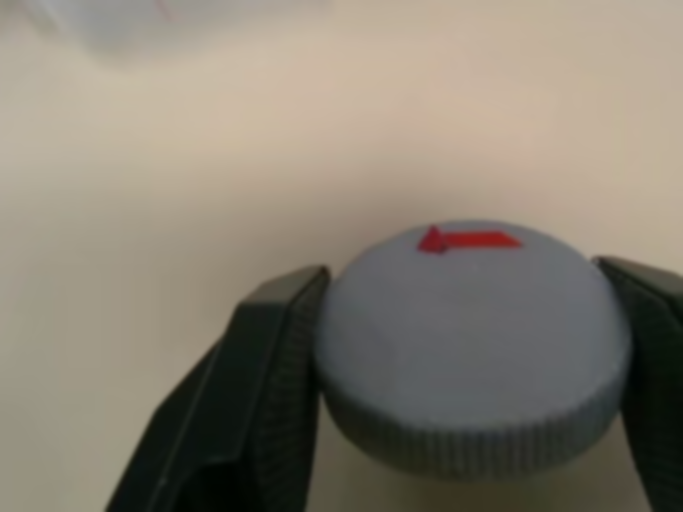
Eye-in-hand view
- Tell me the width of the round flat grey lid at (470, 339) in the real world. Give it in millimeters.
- about 44 millimetres
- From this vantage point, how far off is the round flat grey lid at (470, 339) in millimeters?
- about 77 millimetres
